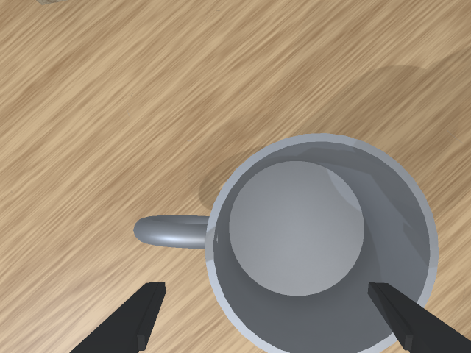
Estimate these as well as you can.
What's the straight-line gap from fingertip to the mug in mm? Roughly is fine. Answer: 94 mm
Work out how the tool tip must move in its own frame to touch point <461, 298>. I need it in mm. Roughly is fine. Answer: 116 mm right, 51 mm down, 78 mm forward
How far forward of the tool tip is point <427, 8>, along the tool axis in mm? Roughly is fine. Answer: 122 mm
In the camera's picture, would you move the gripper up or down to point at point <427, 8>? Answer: up
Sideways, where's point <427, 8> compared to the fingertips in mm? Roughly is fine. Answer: 102 mm right
